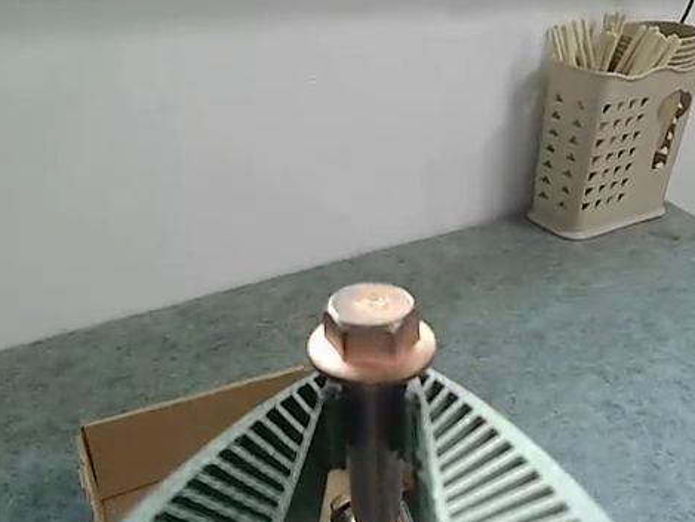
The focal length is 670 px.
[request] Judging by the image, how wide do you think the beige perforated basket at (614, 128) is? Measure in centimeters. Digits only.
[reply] 12.9
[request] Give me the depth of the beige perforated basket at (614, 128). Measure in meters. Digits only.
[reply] 0.548
